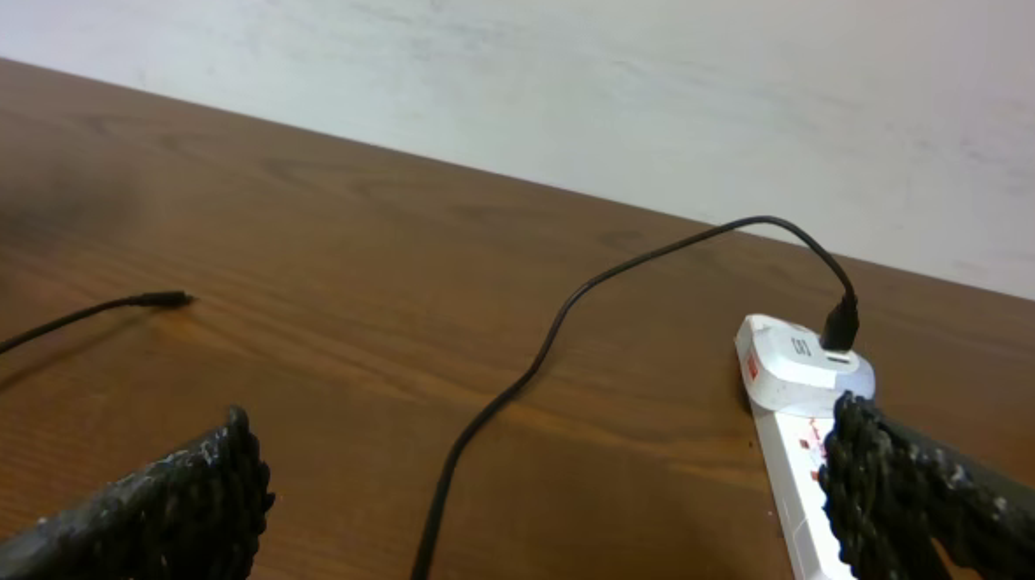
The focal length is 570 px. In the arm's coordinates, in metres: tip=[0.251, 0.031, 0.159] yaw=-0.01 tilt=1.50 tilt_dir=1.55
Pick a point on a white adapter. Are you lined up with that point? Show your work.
White adapter: pixel (797, 377)
Going straight down, the gripper lands: below the image
Gap right in the image ≈ 0.166 m
Gap up in the image ≈ 0.183 m
Image right, in the arm's axes = (cos(yaw), sin(yaw)) = (cos(-0.01), sin(-0.01)) = (1.000, -0.010)
Image up, in the arm's axes = (-sin(yaw), cos(yaw)) = (0.010, 1.000)
Move = gap right * image right + gap up * image up = 0.166 * (1.000, -0.010) + 0.183 * (0.010, 1.000) = (0.168, 0.181) m
Goal = tip + move = (0.251, 0.031) + (0.168, 0.181) = (0.419, 0.212) m
Distance to move = sqrt(0.168^2 + 0.181^2) = 0.247 m
Lined up (within 0.02 m)? 0.247 >= 0.02, so no
